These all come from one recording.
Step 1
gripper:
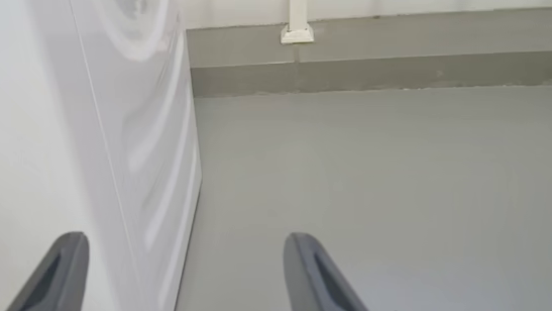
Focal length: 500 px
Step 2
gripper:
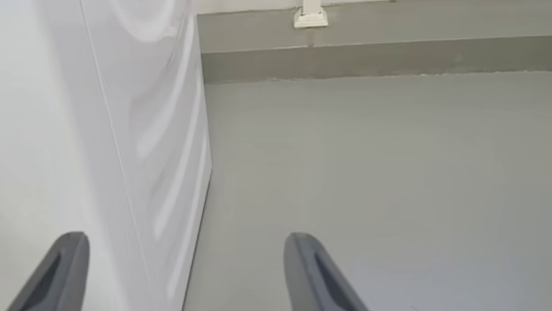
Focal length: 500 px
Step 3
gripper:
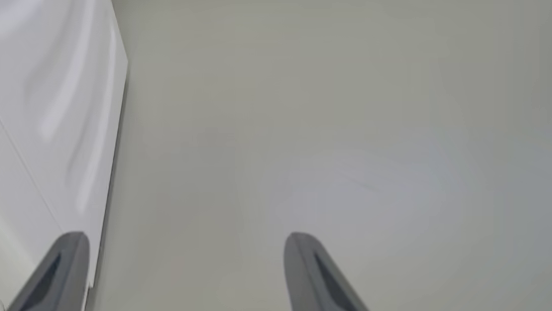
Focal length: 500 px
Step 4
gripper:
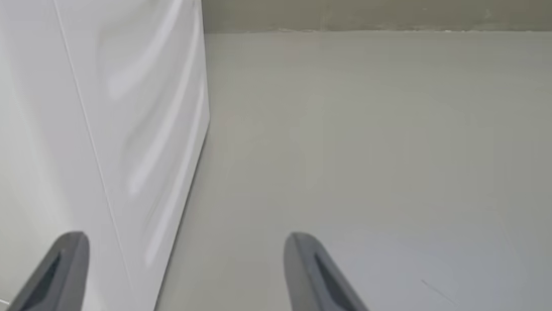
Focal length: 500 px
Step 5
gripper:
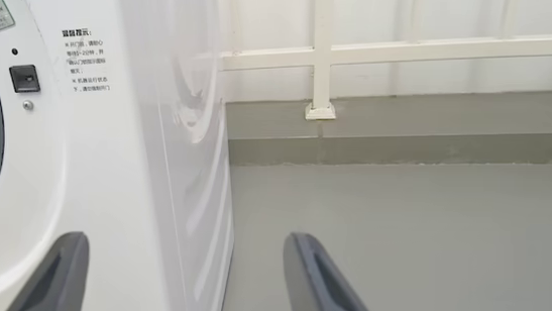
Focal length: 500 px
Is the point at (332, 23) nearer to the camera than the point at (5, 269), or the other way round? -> That's the point at (5, 269).
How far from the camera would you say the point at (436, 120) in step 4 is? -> 72.2 centimetres or so.
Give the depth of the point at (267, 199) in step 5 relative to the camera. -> The point at (267, 199) in step 5 sits about 102.0 centimetres away.
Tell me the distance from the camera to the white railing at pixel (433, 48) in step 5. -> That's 112.7 centimetres.
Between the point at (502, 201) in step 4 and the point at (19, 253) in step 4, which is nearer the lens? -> The point at (19, 253) in step 4 is closest.
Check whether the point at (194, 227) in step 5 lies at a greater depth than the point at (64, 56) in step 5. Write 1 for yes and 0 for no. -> 1
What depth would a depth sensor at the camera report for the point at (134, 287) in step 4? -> Estimated at 40.2 centimetres.
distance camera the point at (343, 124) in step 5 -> 116.7 centimetres from the camera.
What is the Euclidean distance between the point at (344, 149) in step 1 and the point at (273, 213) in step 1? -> About 19.4 centimetres.
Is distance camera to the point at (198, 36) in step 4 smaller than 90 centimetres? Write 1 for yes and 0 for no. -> 1
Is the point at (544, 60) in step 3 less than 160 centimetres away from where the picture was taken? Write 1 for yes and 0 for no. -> 1
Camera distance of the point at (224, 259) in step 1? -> Around 66.2 centimetres.
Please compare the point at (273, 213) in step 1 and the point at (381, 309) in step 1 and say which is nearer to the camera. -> The point at (381, 309) in step 1 is closer to the camera.
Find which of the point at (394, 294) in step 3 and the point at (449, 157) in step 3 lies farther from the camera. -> the point at (449, 157) in step 3
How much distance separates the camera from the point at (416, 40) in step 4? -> About 89.7 centimetres.
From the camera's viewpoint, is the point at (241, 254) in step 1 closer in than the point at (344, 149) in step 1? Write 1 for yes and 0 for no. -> 1
